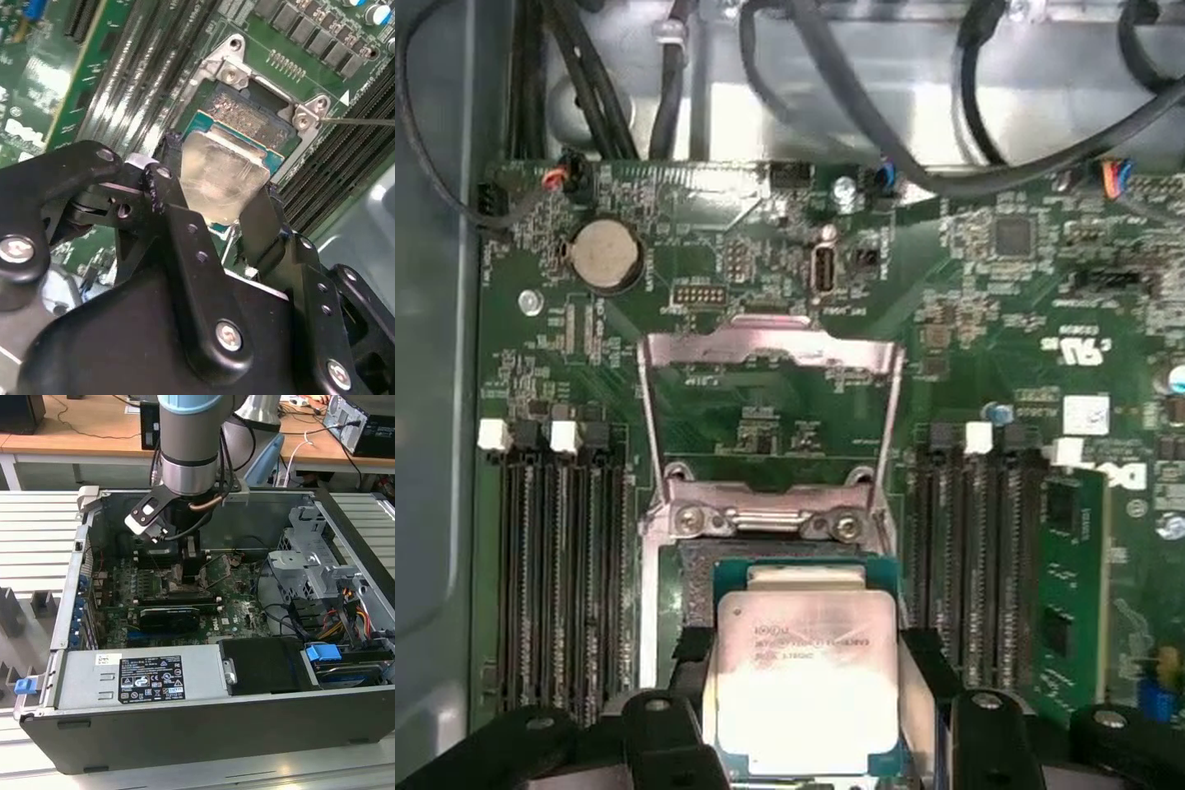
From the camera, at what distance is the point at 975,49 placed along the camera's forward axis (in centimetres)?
20.4

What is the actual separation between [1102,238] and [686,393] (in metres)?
0.133

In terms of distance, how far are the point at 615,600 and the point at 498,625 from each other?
0.117 ft

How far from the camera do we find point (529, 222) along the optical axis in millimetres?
198

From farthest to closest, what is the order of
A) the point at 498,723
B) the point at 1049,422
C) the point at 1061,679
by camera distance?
the point at 1049,422
the point at 1061,679
the point at 498,723

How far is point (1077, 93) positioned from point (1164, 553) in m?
0.148

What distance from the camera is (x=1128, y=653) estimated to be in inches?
7.70

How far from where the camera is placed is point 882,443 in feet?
0.624

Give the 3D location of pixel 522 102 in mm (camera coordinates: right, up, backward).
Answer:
(-88, 96, -213)

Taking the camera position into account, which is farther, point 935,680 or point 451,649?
point 451,649

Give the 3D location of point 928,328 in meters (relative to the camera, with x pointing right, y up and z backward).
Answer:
(0.041, 0.020, -0.195)

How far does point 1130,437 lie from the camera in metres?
0.197

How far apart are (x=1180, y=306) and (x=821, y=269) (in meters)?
0.109

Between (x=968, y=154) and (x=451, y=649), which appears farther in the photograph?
(x=968, y=154)

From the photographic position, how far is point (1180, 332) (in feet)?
0.650

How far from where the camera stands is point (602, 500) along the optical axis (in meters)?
0.193

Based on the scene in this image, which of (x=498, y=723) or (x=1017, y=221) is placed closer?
(x=498, y=723)

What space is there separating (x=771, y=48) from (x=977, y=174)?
0.259ft

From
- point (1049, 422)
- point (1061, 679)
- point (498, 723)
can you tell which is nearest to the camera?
point (498, 723)

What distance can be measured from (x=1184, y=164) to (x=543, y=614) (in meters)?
0.244

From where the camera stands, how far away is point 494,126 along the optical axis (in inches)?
8.11

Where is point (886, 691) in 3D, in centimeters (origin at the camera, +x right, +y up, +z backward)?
(2.3, -7.0, -15.2)

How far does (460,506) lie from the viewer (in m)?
0.189
